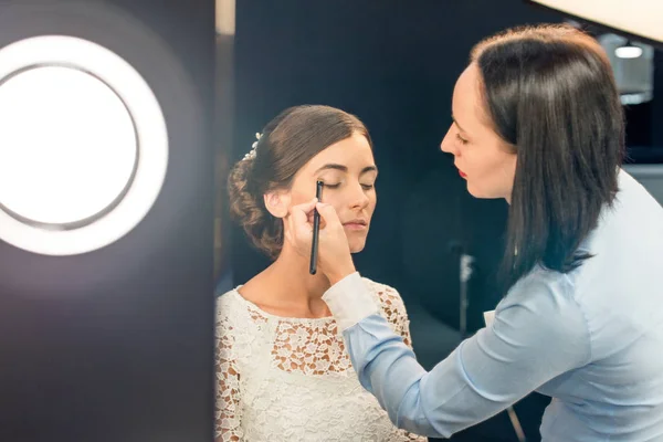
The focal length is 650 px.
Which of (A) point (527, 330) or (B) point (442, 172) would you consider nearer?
(A) point (527, 330)

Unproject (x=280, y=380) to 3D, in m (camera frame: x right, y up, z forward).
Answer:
(-0.08, -0.24, 1.00)

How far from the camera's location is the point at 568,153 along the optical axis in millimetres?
889

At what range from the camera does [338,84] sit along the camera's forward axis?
3.36ft

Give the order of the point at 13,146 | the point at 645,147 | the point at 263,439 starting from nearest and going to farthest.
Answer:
the point at 13,146 → the point at 263,439 → the point at 645,147

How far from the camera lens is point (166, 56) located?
35.0 inches

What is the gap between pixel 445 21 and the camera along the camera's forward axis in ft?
3.56

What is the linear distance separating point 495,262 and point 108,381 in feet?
2.14

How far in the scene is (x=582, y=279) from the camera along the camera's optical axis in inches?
34.1

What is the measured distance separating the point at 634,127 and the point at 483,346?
2.01 feet

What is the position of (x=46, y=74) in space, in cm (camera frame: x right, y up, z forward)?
(-36, 19, 83)

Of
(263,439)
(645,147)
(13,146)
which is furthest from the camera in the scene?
(645,147)

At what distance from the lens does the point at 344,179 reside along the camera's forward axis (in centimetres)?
101

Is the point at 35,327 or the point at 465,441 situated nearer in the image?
the point at 35,327

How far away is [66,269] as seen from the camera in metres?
0.90

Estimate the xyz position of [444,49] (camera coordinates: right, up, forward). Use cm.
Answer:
(19, 29, 108)

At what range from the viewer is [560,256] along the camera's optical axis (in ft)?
2.88

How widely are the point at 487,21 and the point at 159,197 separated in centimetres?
62

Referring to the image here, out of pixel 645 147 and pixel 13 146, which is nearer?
pixel 13 146

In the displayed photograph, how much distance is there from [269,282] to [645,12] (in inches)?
34.1

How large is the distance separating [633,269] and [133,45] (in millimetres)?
748

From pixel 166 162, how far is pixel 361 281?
34cm

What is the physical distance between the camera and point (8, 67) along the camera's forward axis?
2.72 feet
